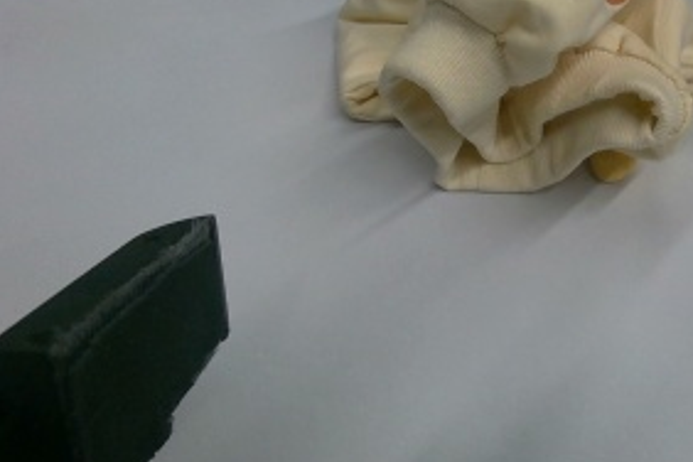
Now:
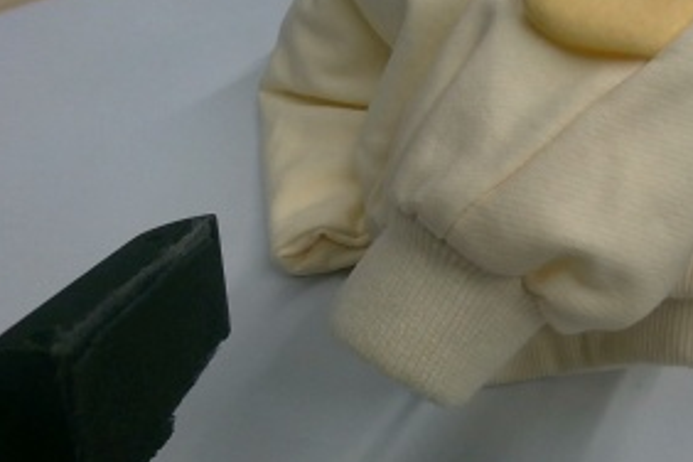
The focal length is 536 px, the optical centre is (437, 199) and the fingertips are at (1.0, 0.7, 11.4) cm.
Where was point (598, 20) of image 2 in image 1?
out of view
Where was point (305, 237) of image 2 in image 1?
[365, 88]
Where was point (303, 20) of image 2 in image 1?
out of view
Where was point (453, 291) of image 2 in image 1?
[455, 37]
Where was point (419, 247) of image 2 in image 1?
[439, 15]
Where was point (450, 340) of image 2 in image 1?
[452, 64]
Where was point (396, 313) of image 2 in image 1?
[423, 47]
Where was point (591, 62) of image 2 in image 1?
out of view
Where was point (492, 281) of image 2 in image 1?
[478, 33]
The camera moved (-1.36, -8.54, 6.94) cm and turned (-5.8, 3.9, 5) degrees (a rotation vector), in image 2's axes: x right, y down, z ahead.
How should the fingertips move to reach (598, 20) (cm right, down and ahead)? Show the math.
Same point in image 1: out of view, so can't triangulate
Depth ~ 9.4 cm
Right of the camera = (x - centre x) * depth / focal length = (598 - 437) * 9.4 / 536 = 2.8 cm
Down from the camera = (y - centre y) * depth / focal length = (20 - 199) * 9.4 / 536 = -3.1 cm
From the fingertips = (right, down, depth) - fingertips = (2.8, -3.1, 9.4) - (1.0, 0.7, 11.4) = (1.8, -3.8, -2.0) cm
If I closed now, would that point be between the fingertips? no
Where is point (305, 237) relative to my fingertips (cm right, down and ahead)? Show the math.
Same point in image 1: (365, 88)
Lens distortion: small
Without the rotation = (365, 88) rotated by (5.8, -3.9, -5) degrees = (313, 37)
Shift in y = 37 - 237 = -200 px
Pixels from centre = 37 - 199 = -162 px
Depth = (focal length * move down - pixels from centre * move ahead) / shift = (536 * (-8.54) - (-162) * 6.94) / (-200) = (-4577.44 - (-1124.28)) / (-200) = -3453.16 / (-200) = 17.3 cm
Right of the camera = (x - centre x) * depth / focal length = (305 - 437) * 17.3 / 536 = -4.3 cm
Down from the camera = (y - centre y) * depth / focal length = (237 - 199) * 17.3 / 536 = 1.2 cm
From the fingertips = (right, down, depth) - fingertips = (-4.3, 1.2, 17.3) - (1.0, 0.7, 11.4) = (-5.3, 0.5, 5.9) cm
If I closed now, would that point be between the fingertips? no
